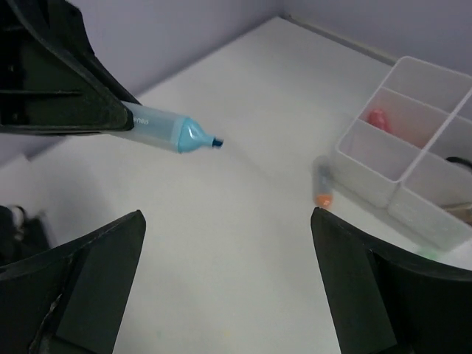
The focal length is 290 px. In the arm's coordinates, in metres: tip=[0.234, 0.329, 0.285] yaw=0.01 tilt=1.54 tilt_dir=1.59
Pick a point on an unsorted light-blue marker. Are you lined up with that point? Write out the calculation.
Unsorted light-blue marker: pixel (167, 130)
Spot straight below the gripper: (264, 326)
Gap right in the picture ~ -0.033 m
Gap up in the picture ~ 0.050 m
Picture right, in the arm's axes = (cos(yaw), sin(yaw)) = (cos(0.01), sin(0.01)) = (1.000, 0.010)
Picture up, in the arm's axes = (-sin(yaw), cos(yaw)) = (-0.010, 1.000)
Move = gap right * picture right + gap up * picture up = -0.033 * (1.000, 0.010) + 0.050 * (-0.010, 1.000) = (-0.034, 0.050) m
New position = tip + move = (0.234, 0.329) + (-0.034, 0.050) = (0.200, 0.379) m
Distance to move = sqrt((-0.034)**2 + 0.050**2) = 0.060 m
Lined up (within 0.02 m)? 0.060 >= 0.02, so no
